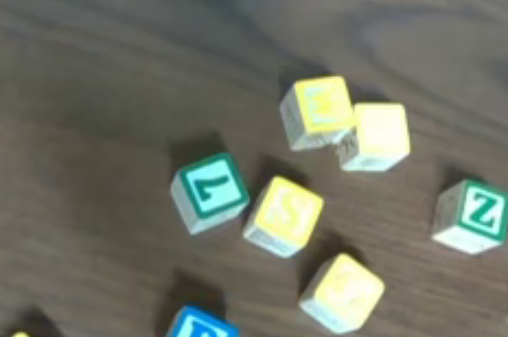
**open gripper how much for the cube near (x=287, y=208)?
a: 32 mm b: 50 mm**
a

**Depth reading at the cube near (x=287, y=208)?
a: 375 mm b: 656 mm c: 214 mm**
a

